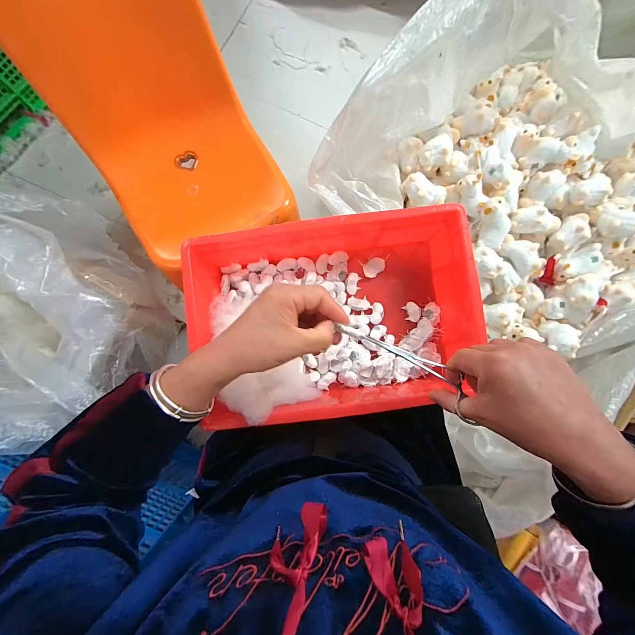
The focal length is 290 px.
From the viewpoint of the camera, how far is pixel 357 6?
1129mm

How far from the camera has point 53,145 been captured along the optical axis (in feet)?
2.922

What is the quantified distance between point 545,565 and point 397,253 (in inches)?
26.95

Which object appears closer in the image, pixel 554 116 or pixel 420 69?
pixel 420 69

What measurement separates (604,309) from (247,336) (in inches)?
36.00

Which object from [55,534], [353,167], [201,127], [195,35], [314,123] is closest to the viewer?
[55,534]

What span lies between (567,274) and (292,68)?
3.675 feet

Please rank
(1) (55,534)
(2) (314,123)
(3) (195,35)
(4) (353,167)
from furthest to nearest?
1. (2) (314,123)
2. (4) (353,167)
3. (3) (195,35)
4. (1) (55,534)

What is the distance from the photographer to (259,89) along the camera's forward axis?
1.027 meters

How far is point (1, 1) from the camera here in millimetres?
391

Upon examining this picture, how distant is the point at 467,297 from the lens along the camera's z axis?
1.222 feet

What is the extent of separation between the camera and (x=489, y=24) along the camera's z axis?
0.626m

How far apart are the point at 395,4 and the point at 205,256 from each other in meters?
1.351

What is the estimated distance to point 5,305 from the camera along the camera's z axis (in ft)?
1.941

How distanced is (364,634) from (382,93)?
0.755 meters

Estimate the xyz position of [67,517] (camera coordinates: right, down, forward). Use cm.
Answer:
(-20.6, 16.5, 24.0)

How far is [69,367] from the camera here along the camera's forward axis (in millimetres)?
551

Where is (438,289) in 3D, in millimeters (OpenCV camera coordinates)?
(185, -43, 440)

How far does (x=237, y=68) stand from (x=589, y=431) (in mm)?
1331

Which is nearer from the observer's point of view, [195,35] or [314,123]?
[195,35]

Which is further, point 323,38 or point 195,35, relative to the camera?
point 323,38

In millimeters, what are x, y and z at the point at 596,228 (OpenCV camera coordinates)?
(759, -241, 779)

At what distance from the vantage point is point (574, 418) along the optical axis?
0.698 ft
